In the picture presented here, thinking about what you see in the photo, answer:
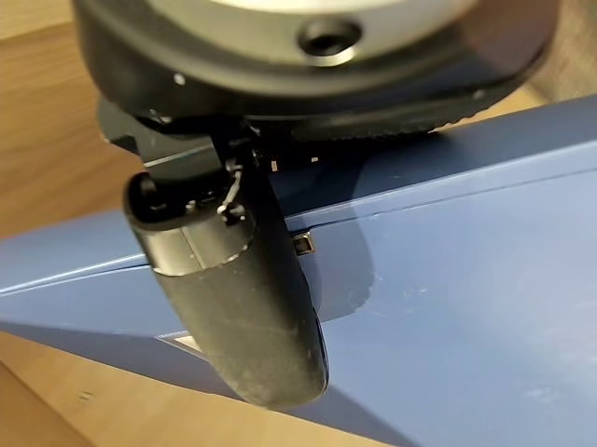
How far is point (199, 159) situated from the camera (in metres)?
0.060

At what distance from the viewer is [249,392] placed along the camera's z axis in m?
0.086

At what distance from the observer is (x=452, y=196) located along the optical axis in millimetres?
85

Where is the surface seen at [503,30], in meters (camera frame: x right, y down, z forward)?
(0.034, -0.034, 0.047)

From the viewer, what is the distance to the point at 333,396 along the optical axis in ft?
0.483

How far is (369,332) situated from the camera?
11.9 cm

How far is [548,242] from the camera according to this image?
0.303ft

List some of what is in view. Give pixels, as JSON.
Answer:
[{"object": "blue cover", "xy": [466, 279]}]

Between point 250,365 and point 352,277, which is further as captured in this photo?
point 352,277

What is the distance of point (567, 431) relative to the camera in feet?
0.551

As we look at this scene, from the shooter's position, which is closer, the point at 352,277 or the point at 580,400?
the point at 352,277

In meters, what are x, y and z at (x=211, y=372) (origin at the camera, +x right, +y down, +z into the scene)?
(-0.045, 0.073, 0.148)

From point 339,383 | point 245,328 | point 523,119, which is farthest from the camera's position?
point 339,383

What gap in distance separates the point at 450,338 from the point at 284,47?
0.123 metres

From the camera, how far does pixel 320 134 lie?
6.6 centimetres

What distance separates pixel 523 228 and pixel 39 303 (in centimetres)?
18.4

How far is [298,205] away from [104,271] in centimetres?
8.2

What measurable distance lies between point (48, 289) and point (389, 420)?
18.3 cm
